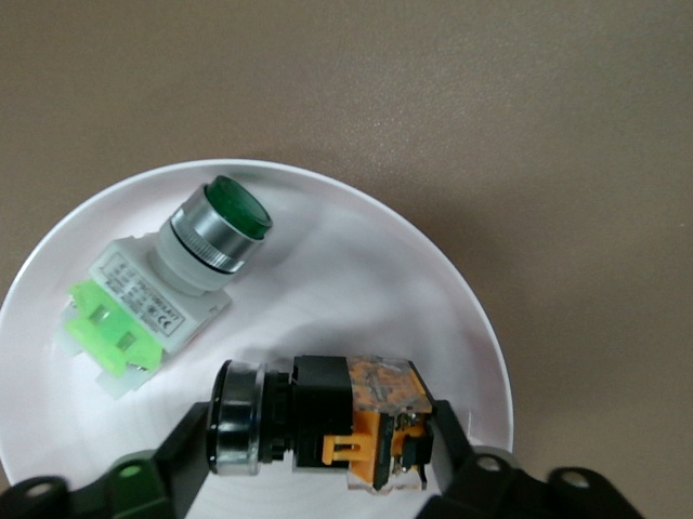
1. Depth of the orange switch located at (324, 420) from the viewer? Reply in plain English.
The distance from the camera to the orange switch located at (324, 420) is 0.126 metres.
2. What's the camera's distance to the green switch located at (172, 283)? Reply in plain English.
The green switch located at (172, 283) appears at a camera distance of 0.131 metres.
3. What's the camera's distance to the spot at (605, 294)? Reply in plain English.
From the viewpoint of this photo, the spot at (605, 294) is 0.149 metres away.
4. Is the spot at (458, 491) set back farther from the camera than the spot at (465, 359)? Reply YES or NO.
NO
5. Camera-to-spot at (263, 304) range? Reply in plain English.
In camera coordinates, the spot at (263, 304) has a depth of 0.155 metres.
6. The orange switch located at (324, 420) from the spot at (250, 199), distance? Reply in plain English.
From the orange switch located at (324, 420) to the spot at (250, 199) it is 0.073 metres.
